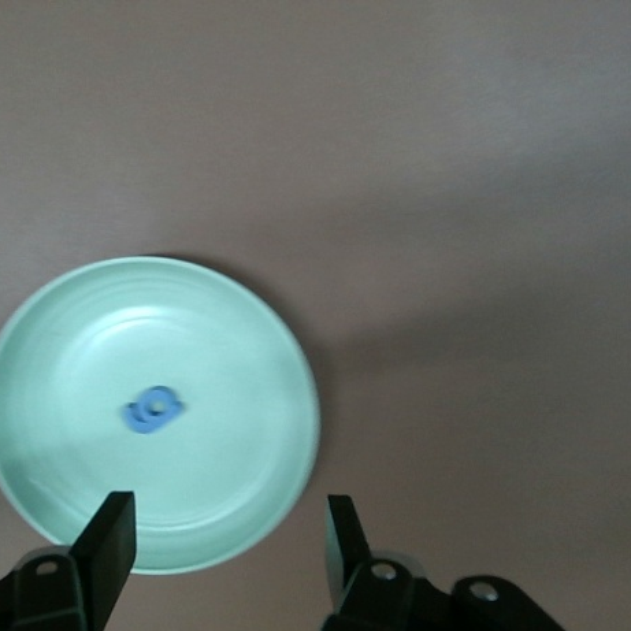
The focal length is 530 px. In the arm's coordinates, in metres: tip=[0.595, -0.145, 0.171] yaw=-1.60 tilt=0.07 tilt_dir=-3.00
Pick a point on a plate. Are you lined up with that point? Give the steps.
Plate: at (144, 377)
Where the gripper would land: (243, 390)
Error right in the picture ≈ -0.062 m
Error up in the picture ≈ 0.010 m
Picture right, in the arm's axes = (cos(yaw), sin(yaw)) = (cos(-1.60), sin(-1.60)) = (-0.029, -1.000)
Picture up, in the arm's axes = (-sin(yaw), cos(yaw)) = (1.000, -0.029)
Move = error right × picture right + error up × picture up = -0.062 × (-0.029, -1.000) + 0.010 × (1.000, -0.029) = (0.012, 0.062) m
Goal = tip + move = (0.595, -0.145) + (0.012, 0.062) = (0.607, -0.083) m
Distance to move = √(0.012² + 0.062²) = 0.063 m
Lined up (within 0.02 m)? 0.063 ≥ 0.02, so no
